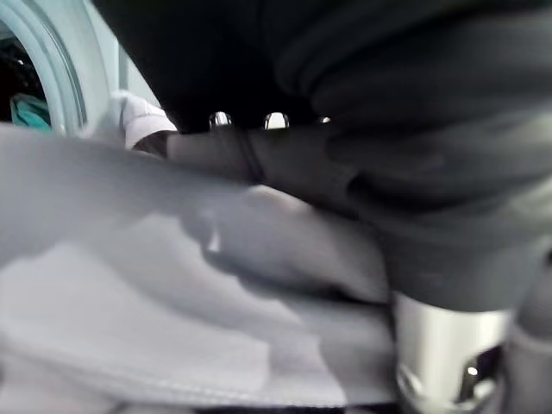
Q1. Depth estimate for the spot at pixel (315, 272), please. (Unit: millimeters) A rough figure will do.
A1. 73 mm

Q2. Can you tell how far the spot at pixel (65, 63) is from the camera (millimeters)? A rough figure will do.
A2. 325 mm

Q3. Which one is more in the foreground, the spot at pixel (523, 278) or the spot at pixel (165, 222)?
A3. The spot at pixel (523, 278)

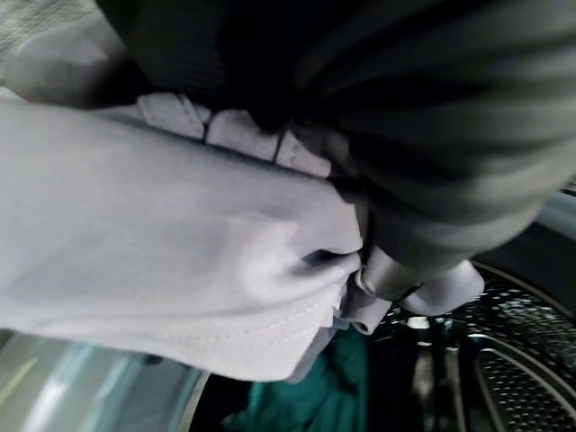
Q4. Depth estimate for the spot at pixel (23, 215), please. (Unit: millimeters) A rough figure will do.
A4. 68 mm

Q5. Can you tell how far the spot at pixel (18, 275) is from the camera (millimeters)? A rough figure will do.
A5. 70 mm

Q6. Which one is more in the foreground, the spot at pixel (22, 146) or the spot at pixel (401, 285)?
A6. The spot at pixel (22, 146)

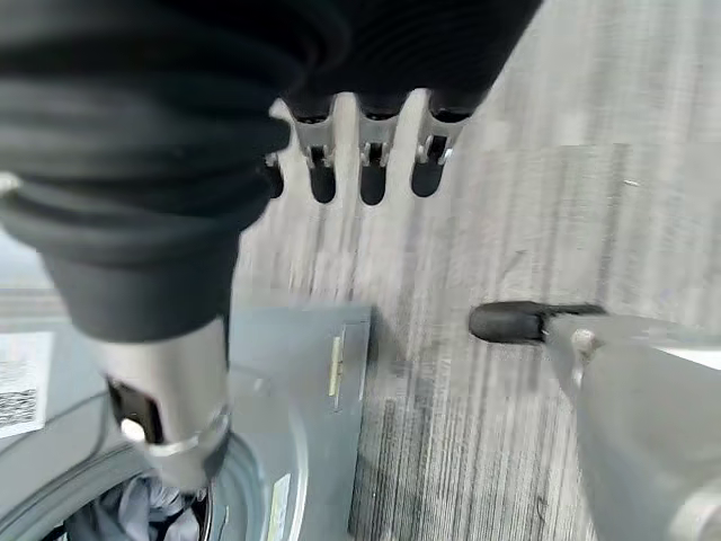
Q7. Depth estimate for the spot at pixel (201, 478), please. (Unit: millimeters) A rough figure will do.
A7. 81 mm

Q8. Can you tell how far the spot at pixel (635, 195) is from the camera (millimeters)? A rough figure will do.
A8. 478 mm

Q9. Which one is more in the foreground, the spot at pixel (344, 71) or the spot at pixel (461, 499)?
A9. The spot at pixel (344, 71)

